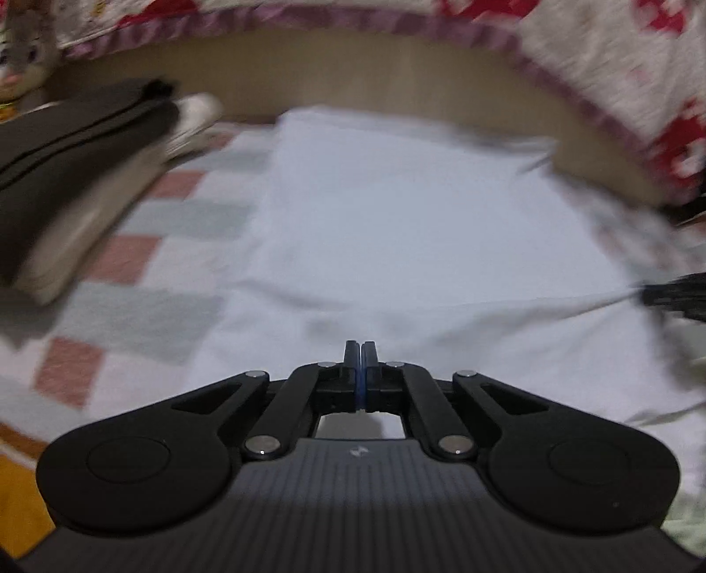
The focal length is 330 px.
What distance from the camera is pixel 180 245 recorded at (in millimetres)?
283

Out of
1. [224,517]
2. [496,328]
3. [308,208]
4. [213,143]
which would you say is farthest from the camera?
[213,143]

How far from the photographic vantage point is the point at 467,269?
0.312 meters

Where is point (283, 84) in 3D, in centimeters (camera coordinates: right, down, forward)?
(-12.0, -31.7, 46.5)

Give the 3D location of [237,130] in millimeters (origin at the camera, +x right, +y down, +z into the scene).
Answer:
(-198, -246, 485)

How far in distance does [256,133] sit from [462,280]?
15.60 inches

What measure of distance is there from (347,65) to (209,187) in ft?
0.962

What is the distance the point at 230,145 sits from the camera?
1.437 ft

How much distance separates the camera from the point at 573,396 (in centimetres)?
21.8

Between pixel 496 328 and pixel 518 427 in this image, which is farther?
pixel 496 328

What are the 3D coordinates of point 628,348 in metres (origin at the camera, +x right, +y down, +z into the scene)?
(0.292, 0.076, 0.260)

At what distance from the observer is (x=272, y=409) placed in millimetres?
73

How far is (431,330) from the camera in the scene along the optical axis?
25.2 cm

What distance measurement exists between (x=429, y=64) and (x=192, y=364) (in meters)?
0.523

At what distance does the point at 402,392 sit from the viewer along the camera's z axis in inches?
3.72

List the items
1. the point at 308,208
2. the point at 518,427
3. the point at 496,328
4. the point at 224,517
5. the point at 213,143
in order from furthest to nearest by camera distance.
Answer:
1. the point at 213,143
2. the point at 308,208
3. the point at 496,328
4. the point at 518,427
5. the point at 224,517

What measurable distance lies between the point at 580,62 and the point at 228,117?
2.116ft

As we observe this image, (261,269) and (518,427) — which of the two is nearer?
(518,427)

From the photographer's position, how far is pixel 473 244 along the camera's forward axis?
34.2 cm

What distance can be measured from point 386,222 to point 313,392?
27.8 cm

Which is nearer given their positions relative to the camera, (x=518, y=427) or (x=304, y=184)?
(x=518, y=427)

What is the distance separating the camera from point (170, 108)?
1.022ft

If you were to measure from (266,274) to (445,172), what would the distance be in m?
0.319
